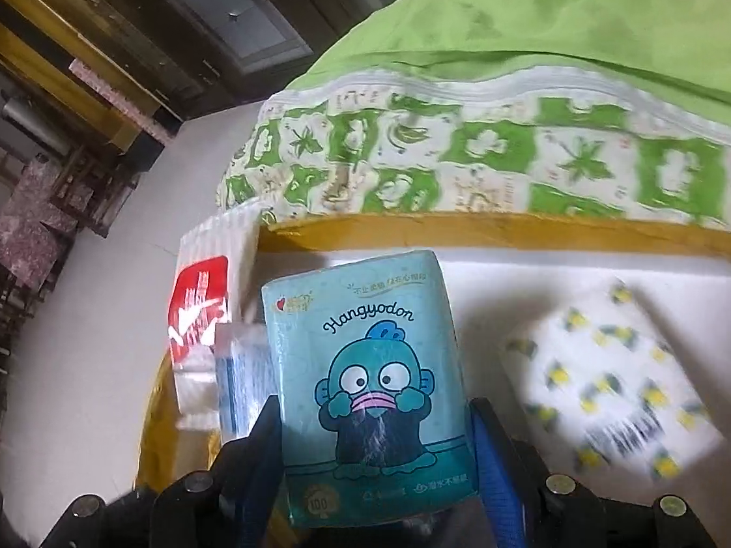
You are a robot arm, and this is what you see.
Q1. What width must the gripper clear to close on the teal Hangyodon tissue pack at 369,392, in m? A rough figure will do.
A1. Maybe 0.05 m.

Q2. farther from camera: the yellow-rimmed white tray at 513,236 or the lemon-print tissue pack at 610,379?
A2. My answer is the yellow-rimmed white tray.

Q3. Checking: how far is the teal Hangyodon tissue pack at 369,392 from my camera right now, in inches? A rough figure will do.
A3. Somewhere near 4 in.

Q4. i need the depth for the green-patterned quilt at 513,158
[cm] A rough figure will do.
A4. Depth: 18 cm.

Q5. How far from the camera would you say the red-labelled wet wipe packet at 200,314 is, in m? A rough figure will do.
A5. It's about 0.19 m away.

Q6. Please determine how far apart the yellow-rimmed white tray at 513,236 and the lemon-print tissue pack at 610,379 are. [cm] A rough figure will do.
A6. Around 7 cm, point to point.

